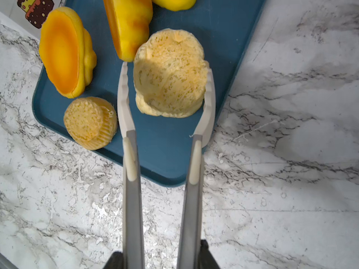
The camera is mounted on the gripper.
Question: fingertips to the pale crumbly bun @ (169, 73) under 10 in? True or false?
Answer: True

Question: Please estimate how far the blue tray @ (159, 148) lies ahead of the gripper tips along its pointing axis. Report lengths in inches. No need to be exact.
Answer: 6 in

